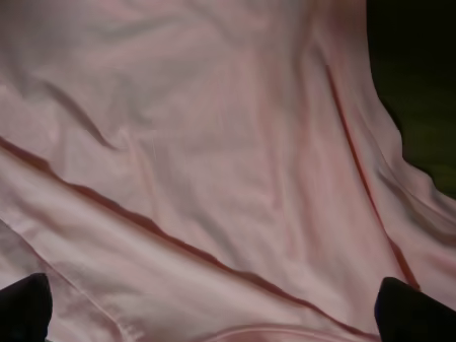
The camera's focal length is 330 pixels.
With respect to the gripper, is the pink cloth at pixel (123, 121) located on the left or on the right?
Left.
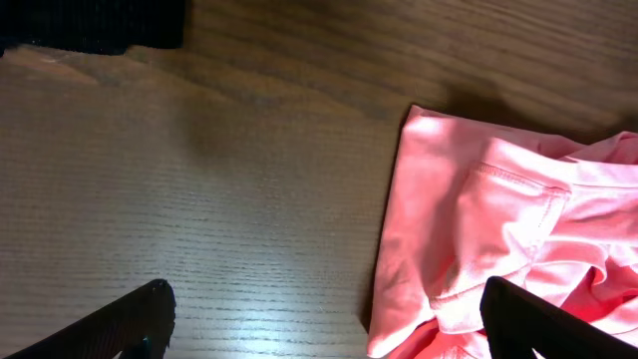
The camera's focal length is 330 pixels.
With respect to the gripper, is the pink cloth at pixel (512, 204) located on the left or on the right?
Right.
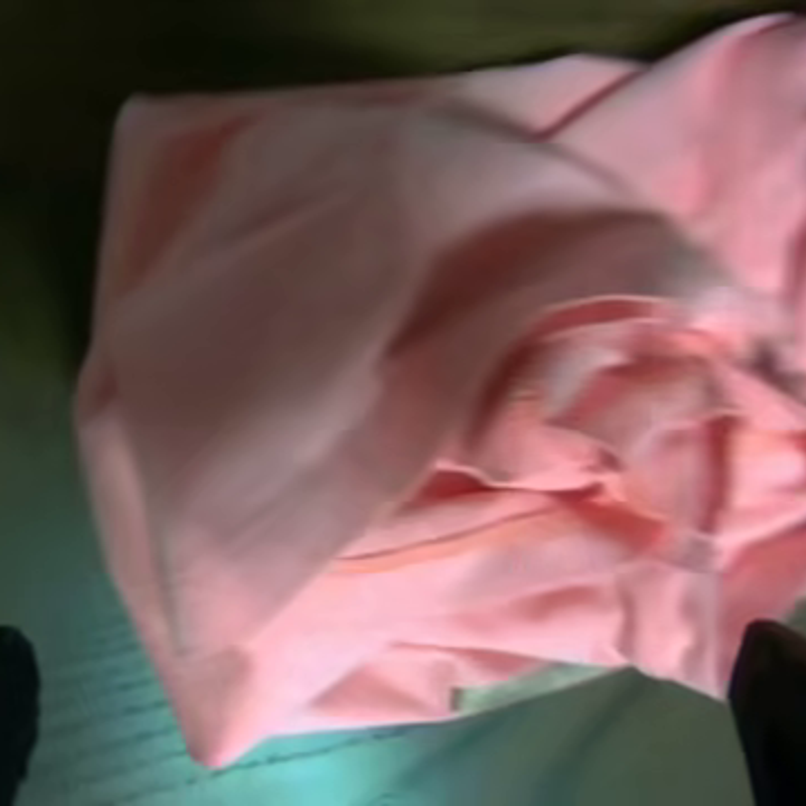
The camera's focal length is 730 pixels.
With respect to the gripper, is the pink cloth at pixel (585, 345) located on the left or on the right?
Right.
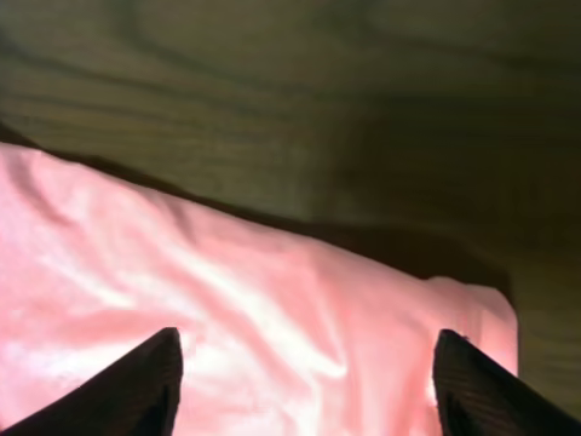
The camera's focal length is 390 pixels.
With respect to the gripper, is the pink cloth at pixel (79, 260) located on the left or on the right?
Left.
